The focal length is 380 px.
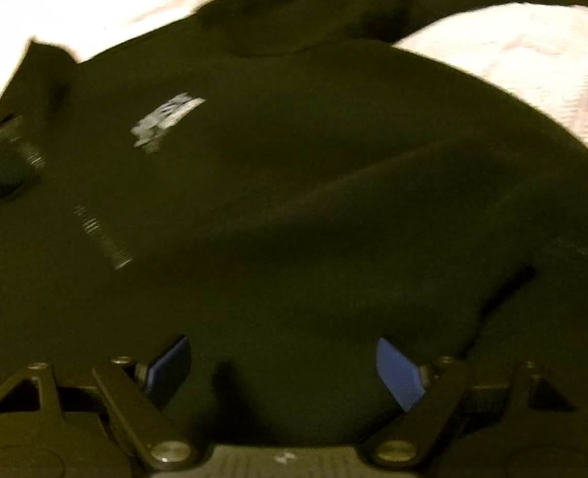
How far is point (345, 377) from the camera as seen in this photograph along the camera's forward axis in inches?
6.16

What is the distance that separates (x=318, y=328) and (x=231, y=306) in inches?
1.74

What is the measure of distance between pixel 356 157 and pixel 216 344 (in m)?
0.127

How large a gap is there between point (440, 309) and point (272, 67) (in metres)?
0.206

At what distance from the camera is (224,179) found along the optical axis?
23.6 cm

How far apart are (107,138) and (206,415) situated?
220mm

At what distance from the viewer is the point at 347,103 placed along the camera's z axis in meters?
0.226

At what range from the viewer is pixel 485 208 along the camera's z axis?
174mm

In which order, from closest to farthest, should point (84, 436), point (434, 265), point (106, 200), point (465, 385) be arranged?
point (84, 436) → point (465, 385) → point (434, 265) → point (106, 200)

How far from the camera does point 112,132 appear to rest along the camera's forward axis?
270 millimetres

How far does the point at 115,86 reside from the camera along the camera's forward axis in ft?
0.958

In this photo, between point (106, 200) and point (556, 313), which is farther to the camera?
point (106, 200)

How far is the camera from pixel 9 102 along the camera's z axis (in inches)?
11.46

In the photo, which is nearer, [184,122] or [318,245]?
[318,245]

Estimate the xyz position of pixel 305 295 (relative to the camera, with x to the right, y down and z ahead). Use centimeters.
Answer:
(0.5, 2.6, 17.7)

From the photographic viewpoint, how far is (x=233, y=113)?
246 mm

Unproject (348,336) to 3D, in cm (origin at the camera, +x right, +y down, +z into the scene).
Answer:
(2.4, 4.3, 16.5)

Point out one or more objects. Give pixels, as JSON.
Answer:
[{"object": "white bed sheet", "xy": [575, 89]}, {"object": "black sweatshirt", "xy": [292, 207]}]
